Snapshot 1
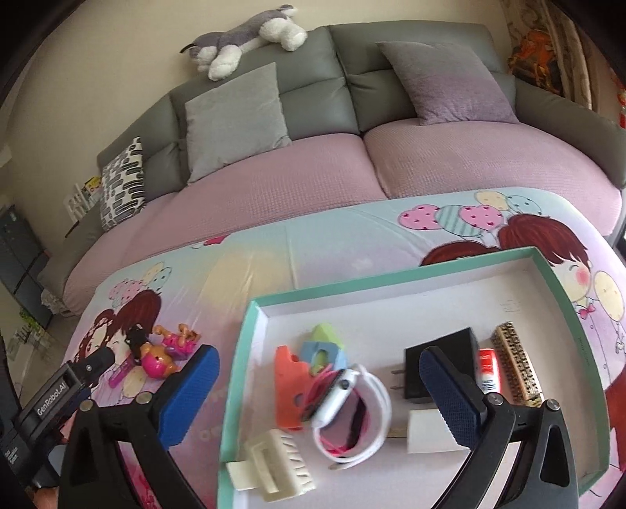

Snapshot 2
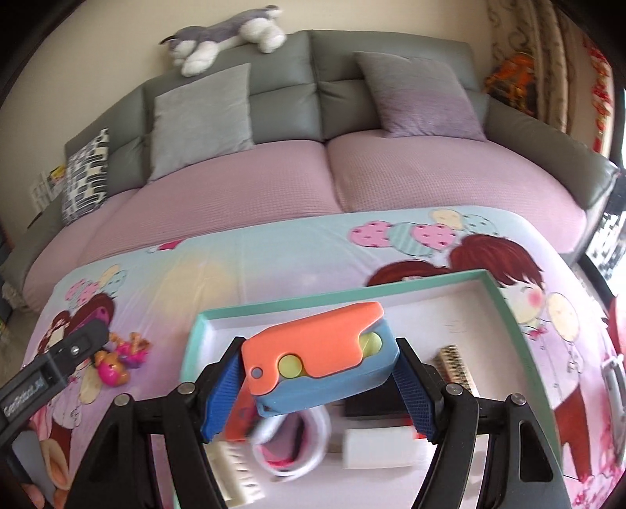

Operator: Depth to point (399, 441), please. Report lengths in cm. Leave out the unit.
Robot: 11.0
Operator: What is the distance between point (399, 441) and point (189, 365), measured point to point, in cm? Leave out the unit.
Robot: 17.4
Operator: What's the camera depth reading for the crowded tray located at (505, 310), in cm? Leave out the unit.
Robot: 17.3
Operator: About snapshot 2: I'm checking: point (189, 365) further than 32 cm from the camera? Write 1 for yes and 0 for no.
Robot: 0
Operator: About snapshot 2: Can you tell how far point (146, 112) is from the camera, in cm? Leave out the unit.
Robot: 72.5
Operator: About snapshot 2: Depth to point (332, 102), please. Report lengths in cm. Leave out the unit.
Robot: 70.8
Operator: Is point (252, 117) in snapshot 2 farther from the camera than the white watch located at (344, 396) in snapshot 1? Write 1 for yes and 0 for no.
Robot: 1
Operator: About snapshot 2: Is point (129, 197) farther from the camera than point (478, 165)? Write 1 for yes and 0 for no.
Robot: 1
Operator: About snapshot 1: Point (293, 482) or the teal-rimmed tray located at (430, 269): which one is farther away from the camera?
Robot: teal-rimmed tray located at (430, 269)
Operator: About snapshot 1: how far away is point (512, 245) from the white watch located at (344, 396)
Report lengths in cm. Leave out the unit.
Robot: 24.2
